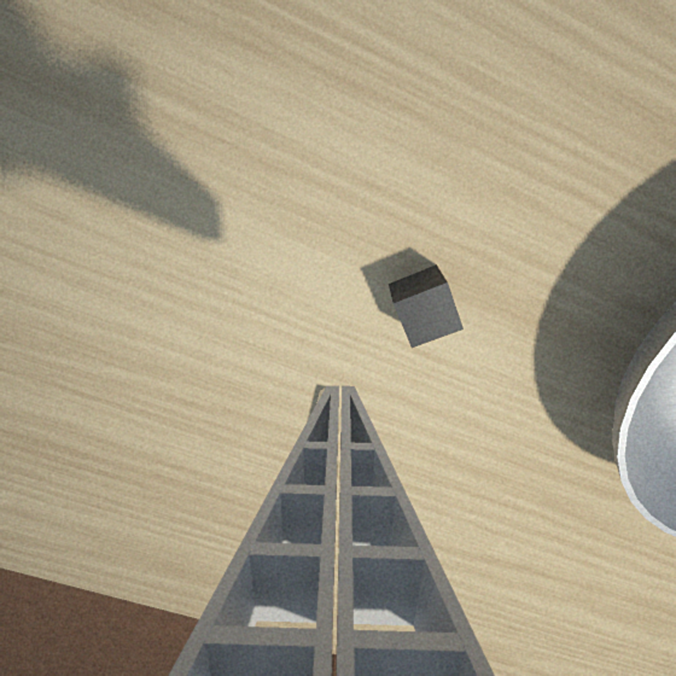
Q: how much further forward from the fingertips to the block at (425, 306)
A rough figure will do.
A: 7cm
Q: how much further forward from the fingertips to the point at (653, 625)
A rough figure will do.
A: 11cm
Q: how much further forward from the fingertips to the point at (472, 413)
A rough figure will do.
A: 10cm
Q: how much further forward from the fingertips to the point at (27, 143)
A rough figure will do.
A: 9cm
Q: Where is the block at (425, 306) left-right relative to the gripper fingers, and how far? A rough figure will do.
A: 4cm right
